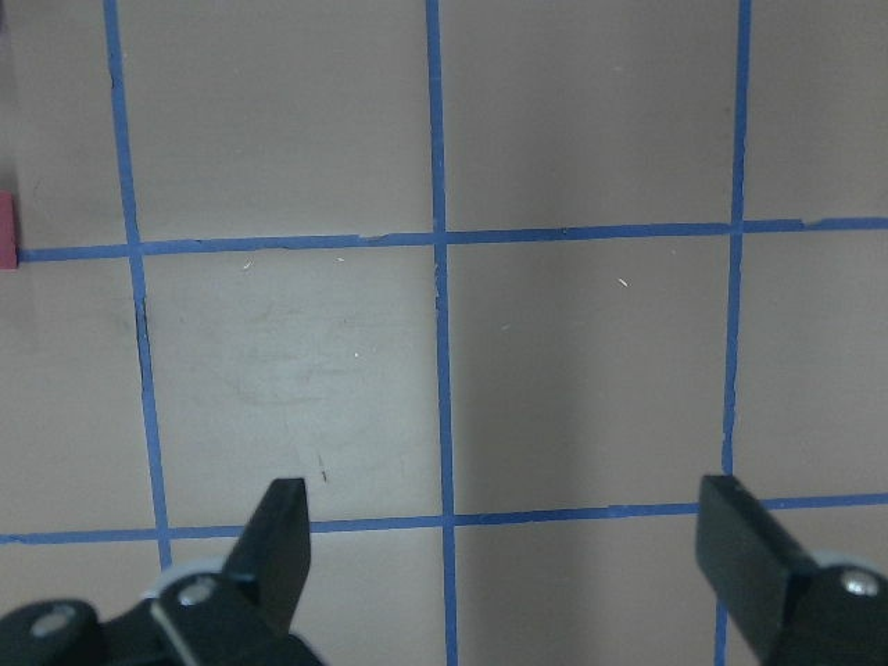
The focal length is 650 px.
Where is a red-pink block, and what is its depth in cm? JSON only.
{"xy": [7, 231], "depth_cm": 49.9}
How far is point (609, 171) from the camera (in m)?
0.517
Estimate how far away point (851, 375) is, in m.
0.552
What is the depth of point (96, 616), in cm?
9.7
